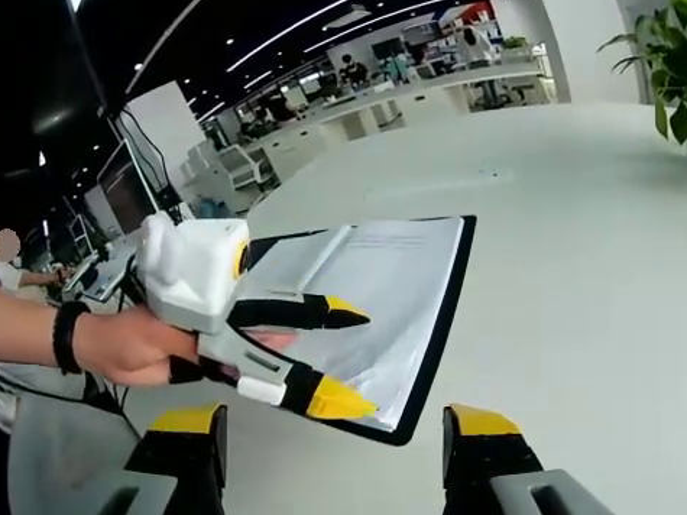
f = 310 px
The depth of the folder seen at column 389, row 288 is 0.336 m.
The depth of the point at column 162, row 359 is 0.195 m.
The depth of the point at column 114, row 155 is 0.590 m.
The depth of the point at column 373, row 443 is 0.201 m.
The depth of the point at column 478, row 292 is 0.287 m.
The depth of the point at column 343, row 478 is 0.184 m.
